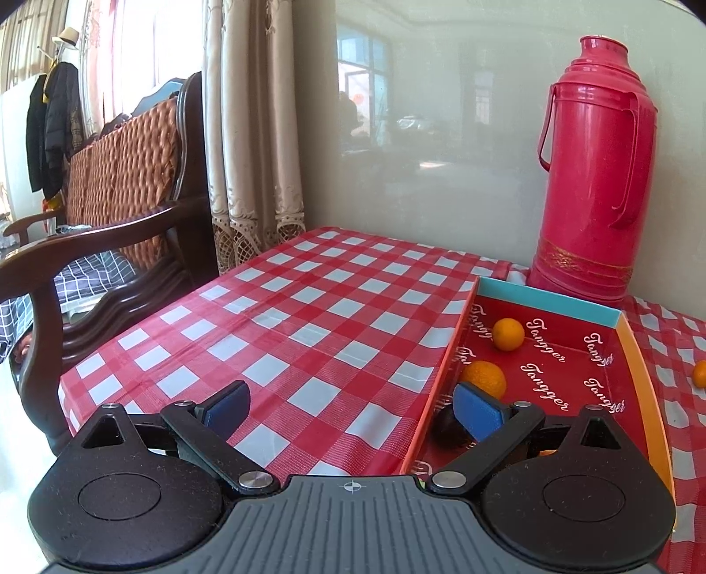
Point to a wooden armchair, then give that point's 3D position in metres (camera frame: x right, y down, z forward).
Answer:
(110, 247), at (-0.467, -0.112, 0.507)

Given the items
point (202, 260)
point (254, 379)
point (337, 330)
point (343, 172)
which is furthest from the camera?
point (202, 260)

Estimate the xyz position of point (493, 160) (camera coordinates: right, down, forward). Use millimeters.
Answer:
(228, -234, 462)

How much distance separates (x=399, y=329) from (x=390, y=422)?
0.402 feet

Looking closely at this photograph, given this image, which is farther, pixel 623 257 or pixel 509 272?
pixel 509 272

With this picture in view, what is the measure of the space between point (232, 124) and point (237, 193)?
0.138 metres

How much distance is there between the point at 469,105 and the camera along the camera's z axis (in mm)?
440

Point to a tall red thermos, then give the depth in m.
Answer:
[595, 177], 0.271 m

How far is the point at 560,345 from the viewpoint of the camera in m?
0.299

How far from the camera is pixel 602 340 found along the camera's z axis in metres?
0.272

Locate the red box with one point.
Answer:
[546, 305]

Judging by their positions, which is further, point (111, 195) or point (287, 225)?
point (111, 195)

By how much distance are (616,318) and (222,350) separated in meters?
0.398

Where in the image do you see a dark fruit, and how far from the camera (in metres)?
[445,428], 0.206 metres

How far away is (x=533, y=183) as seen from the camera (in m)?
0.442

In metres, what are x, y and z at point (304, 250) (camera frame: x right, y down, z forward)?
(-0.078, -0.089, 0.530)

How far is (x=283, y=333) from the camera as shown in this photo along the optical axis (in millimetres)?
335

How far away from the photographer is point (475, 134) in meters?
0.458

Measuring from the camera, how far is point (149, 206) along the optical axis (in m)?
0.704

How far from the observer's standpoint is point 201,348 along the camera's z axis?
31.0 cm

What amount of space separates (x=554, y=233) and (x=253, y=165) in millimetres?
541
